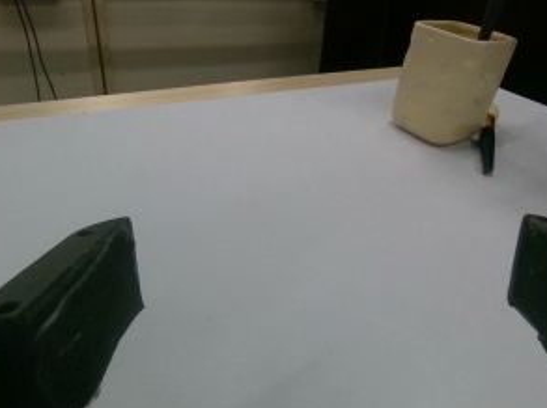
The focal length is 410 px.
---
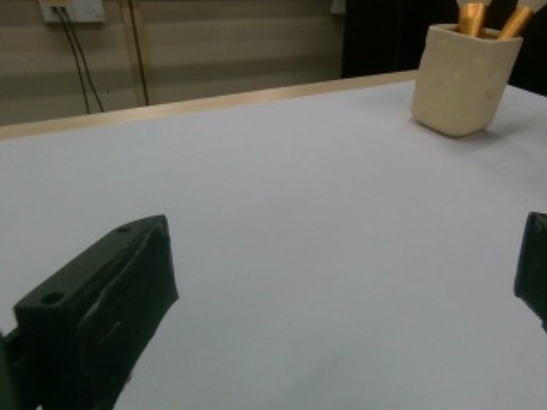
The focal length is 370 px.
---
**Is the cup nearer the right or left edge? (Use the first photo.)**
Right

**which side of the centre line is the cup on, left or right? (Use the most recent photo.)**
Right

